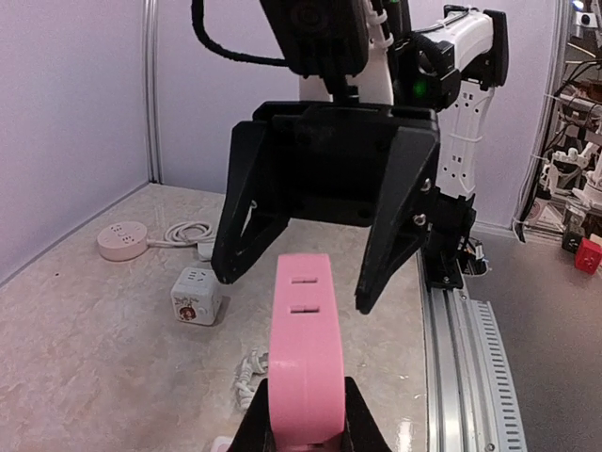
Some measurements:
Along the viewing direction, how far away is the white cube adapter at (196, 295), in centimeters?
Approx. 41 centimeters.
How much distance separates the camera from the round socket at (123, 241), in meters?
Approx. 0.55 meters.
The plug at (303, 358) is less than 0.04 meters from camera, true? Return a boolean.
False
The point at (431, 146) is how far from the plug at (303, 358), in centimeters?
Approx. 11 centimeters.
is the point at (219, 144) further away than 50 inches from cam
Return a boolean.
False
